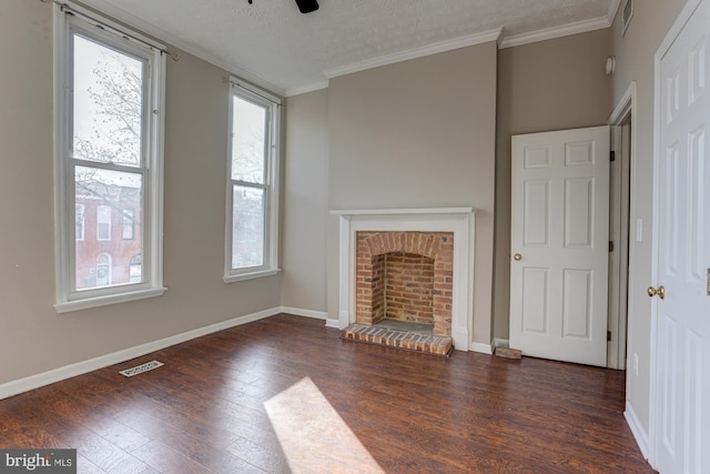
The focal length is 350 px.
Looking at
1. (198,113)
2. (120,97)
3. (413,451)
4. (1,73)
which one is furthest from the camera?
(198,113)

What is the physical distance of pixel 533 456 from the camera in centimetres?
189

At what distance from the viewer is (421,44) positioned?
3662 mm

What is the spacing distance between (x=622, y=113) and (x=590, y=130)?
0.38m

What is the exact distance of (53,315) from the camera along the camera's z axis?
2.73 metres

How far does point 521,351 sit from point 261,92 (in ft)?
13.9

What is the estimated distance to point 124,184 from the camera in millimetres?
3205

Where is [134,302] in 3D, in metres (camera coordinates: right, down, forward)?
(-2.04, 0.61, 3.27)

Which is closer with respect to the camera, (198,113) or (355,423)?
(355,423)

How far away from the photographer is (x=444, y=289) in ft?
12.1

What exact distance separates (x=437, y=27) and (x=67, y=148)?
3.36 metres

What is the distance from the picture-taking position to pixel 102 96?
3.02m

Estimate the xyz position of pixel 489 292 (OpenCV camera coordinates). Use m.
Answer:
(1.34, 0.55, 3.49)

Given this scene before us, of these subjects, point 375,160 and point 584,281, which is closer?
point 584,281

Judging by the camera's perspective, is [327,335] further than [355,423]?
Yes

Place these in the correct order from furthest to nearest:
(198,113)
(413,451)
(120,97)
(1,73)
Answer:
(198,113)
(120,97)
(1,73)
(413,451)

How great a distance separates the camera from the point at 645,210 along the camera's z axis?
2.06m

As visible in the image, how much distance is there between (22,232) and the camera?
257 cm

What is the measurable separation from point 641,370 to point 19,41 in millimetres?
4664

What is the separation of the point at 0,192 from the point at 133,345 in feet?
5.24

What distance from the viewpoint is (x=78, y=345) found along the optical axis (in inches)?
113

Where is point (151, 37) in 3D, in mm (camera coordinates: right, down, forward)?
(-1926, -1889, 3334)

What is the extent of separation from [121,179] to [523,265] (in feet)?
12.5
